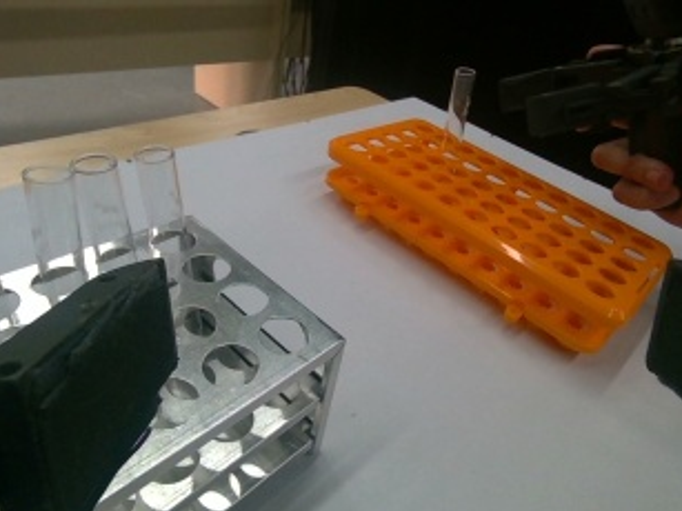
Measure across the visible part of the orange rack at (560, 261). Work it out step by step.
Actual size ~ 23.8 cm
Opposite edges: (329, 148), (637, 308)
Size in the image = sqrt((637 - 329)**2 + (308 - 148)**2) = 347 px
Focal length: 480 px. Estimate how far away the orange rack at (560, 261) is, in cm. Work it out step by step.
Distance from the camera = focal length * actual size / size in the image = 480 * 23.8 / 347 = 32.9 cm
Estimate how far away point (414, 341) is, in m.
0.293
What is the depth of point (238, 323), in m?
0.177
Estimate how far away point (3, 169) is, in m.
0.384
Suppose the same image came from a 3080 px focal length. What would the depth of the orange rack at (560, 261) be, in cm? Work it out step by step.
Distance from the camera = focal length * actual size / size in the image = 3080 * 23.8 / 347 = 211.3 cm
